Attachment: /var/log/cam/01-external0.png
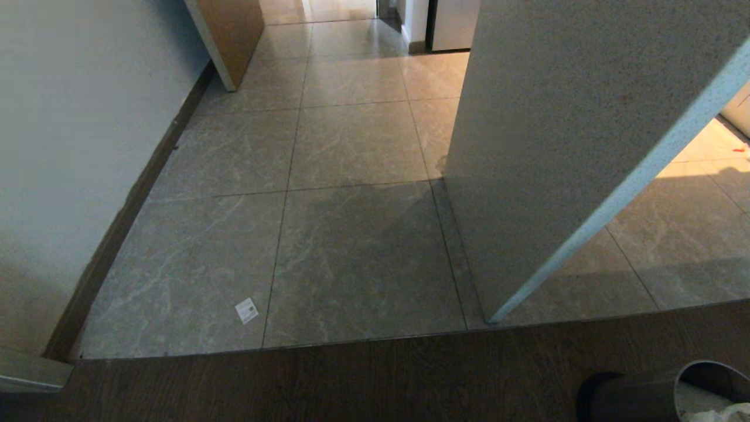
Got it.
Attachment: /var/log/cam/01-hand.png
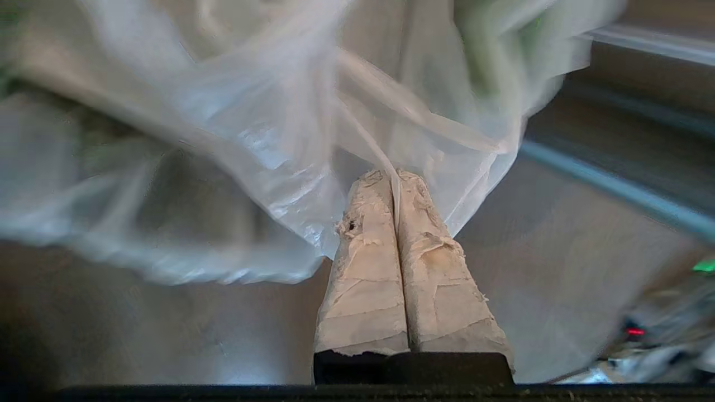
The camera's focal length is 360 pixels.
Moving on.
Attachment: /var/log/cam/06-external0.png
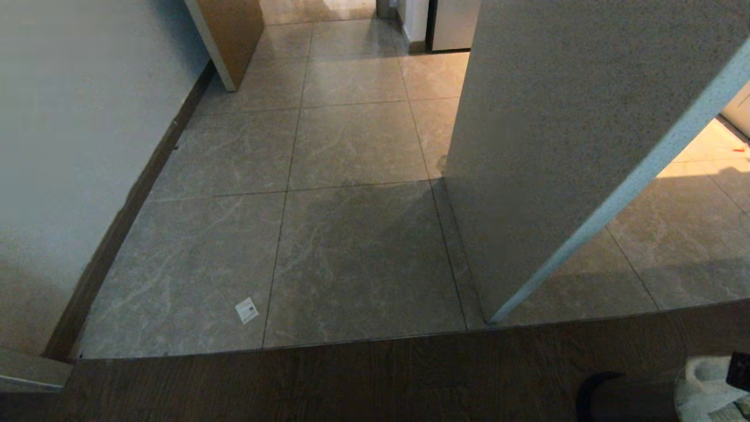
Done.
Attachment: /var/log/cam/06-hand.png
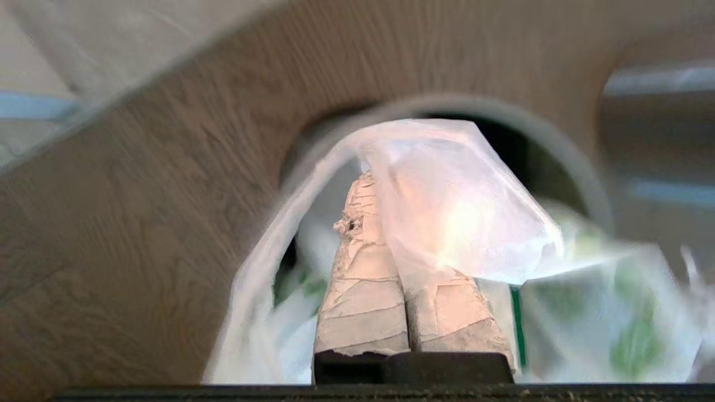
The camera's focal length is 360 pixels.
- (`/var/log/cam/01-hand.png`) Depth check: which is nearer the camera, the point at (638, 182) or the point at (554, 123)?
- the point at (638, 182)
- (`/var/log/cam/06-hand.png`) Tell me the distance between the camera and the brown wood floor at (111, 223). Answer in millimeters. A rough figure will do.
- 458 millimeters
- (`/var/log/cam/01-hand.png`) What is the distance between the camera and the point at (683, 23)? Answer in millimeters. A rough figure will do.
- 354 millimeters
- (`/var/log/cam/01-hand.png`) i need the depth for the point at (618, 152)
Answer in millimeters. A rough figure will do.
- 413 millimeters
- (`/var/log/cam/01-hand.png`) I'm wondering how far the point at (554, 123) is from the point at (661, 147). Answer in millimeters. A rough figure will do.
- 124 millimeters
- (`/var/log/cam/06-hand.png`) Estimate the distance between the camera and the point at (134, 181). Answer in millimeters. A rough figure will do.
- 453 millimeters
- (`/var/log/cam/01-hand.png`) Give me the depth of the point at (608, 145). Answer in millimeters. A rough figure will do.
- 423 millimeters
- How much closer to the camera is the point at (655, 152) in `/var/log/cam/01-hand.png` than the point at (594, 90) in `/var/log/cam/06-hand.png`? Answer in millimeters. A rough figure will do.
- 153 millimeters
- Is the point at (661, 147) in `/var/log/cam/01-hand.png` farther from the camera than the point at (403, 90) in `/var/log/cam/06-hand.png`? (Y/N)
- N
